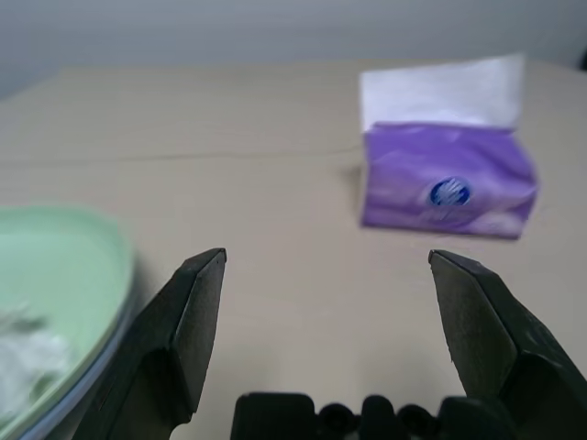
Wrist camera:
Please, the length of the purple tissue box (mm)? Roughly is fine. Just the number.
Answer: 116
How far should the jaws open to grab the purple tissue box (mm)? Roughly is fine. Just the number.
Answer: 82
